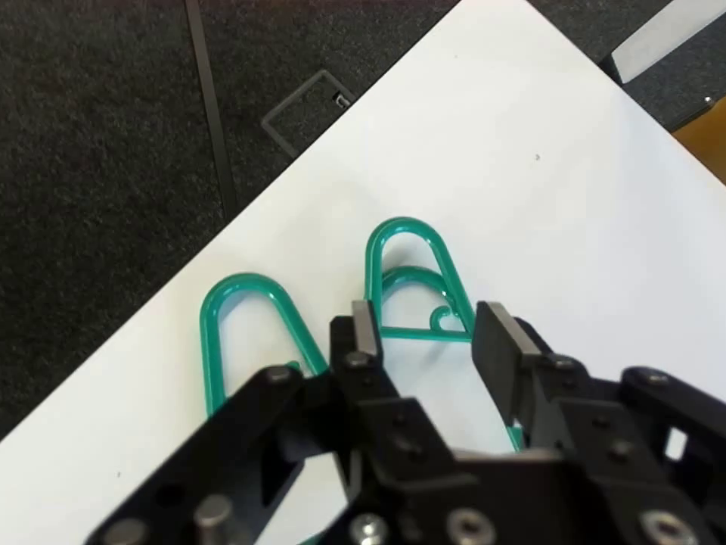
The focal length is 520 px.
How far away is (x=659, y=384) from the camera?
120mm

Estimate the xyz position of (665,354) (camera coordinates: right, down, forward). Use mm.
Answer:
(183, 50, 329)

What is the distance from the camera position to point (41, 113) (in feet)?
3.182

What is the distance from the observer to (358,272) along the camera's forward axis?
0.282 meters

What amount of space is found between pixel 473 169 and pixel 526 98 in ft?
0.222

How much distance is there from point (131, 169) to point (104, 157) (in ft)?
0.183

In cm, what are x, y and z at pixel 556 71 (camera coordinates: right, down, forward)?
(12.8, -13.4, 35.6)

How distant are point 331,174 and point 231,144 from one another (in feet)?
2.780

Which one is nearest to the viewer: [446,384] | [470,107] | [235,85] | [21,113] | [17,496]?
[17,496]

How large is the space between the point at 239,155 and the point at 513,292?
0.875 m

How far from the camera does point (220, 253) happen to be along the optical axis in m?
0.262

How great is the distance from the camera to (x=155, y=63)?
3.476 ft

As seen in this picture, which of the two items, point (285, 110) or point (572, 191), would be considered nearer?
point (572, 191)

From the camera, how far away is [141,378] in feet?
0.780

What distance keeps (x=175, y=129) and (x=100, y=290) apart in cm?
36.0

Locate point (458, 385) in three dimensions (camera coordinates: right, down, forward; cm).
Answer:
(5.1, 6.1, 28.4)

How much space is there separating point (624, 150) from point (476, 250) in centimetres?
13.6

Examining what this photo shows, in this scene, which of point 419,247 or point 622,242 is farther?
point 622,242

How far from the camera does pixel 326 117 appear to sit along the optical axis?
45.17 inches

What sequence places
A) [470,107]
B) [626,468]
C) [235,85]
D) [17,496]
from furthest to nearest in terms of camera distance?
1. [235,85]
2. [470,107]
3. [17,496]
4. [626,468]

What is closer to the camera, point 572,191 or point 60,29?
point 572,191

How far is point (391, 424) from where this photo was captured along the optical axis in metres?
0.095

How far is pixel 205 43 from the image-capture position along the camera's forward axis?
3.459ft
